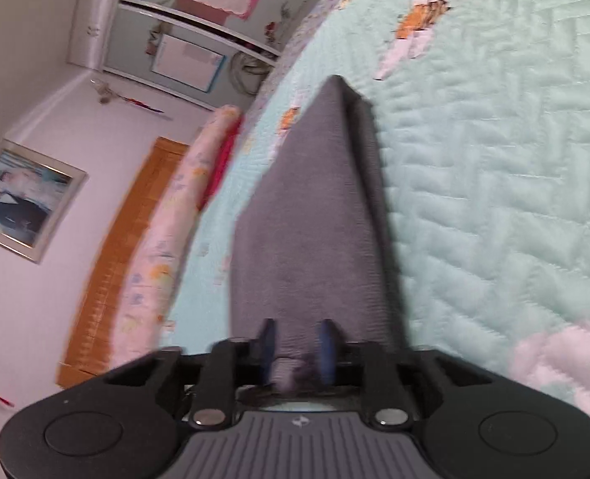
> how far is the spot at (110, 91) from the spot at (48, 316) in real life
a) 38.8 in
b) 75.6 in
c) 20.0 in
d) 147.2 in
b) 75.6 in
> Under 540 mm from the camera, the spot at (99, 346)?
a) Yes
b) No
b) No
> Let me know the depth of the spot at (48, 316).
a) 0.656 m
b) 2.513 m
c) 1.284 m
c) 1.284 m
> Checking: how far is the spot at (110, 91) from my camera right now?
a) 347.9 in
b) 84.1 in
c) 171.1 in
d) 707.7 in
b) 84.1 in
